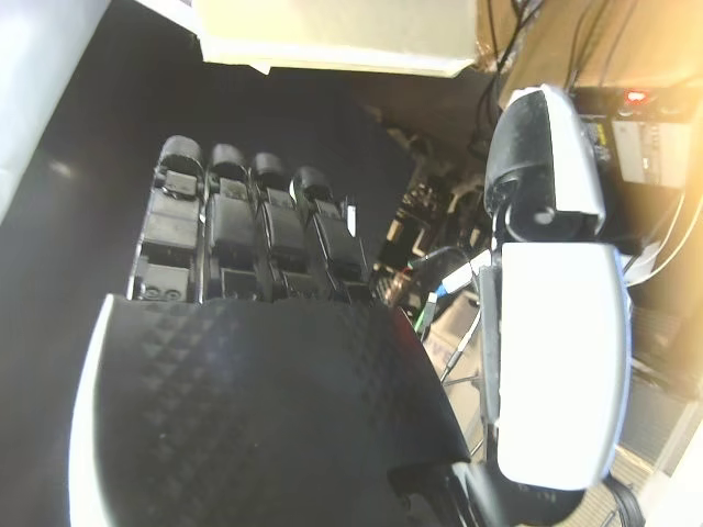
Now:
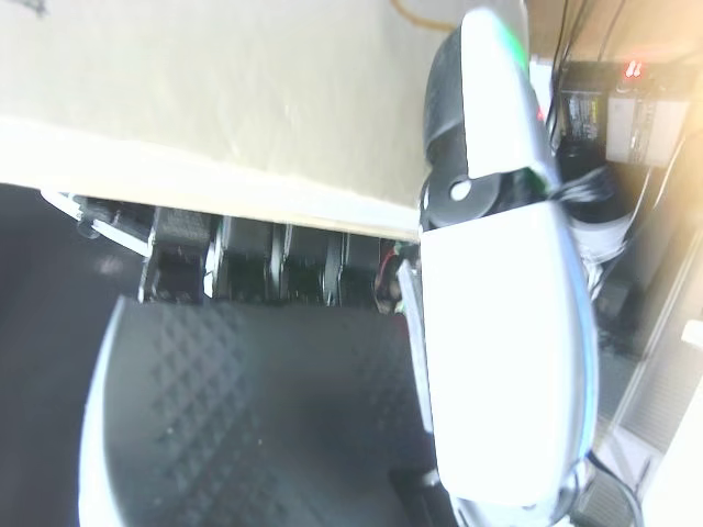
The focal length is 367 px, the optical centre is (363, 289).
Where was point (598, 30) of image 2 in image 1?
[601, 57]
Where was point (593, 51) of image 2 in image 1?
[596, 76]
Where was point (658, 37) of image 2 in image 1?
[658, 63]
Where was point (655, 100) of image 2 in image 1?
[658, 122]
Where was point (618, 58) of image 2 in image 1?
[620, 83]
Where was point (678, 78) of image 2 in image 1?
[679, 101]
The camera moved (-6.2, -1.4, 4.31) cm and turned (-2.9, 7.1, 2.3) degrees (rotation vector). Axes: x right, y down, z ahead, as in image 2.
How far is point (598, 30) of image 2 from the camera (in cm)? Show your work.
Same point in image 1: (601, 57)
Lens distortion: too large to triangulate
Estimated depth ≈ 50.1 cm
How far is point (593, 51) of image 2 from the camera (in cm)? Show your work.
Same point in image 1: (596, 76)
Lens distortion: too large to triangulate
Estimated depth ≈ 50.3 cm
